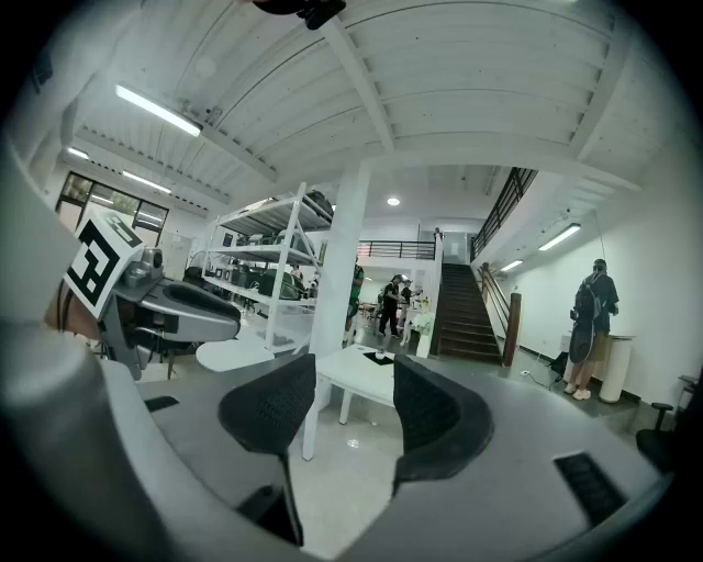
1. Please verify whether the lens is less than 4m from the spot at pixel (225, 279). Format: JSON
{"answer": true}
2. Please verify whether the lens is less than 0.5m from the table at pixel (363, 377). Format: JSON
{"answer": false}
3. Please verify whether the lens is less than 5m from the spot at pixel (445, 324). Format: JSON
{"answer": true}
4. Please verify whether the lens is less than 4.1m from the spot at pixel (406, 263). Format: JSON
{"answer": false}
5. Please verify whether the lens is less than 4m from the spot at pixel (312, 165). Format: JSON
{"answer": true}
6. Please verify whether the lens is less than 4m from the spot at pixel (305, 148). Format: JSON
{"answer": true}
